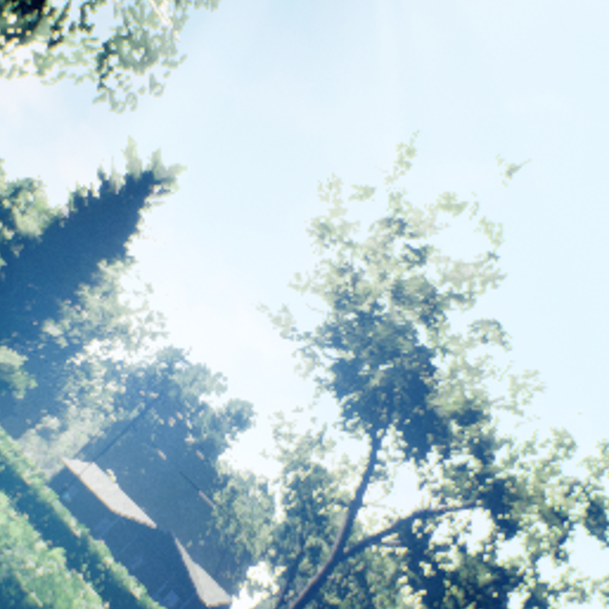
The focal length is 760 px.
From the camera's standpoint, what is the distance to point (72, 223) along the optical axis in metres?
39.3

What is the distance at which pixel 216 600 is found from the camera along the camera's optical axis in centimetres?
6898

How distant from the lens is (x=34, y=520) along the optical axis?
41.9 meters

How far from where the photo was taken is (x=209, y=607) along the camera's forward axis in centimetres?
6974

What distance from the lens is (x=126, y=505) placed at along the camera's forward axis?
75.1m

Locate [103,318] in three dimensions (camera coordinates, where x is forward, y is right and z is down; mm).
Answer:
(70754, -19676, 1558)

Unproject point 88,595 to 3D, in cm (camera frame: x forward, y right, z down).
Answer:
(1562, -476, 639)

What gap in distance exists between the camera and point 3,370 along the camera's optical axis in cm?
3938

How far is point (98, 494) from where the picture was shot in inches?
2842

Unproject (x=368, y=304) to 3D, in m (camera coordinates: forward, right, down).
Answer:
(34.29, 2.54, 0.15)

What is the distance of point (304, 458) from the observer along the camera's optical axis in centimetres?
6397

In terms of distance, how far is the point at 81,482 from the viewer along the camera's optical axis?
73776 mm
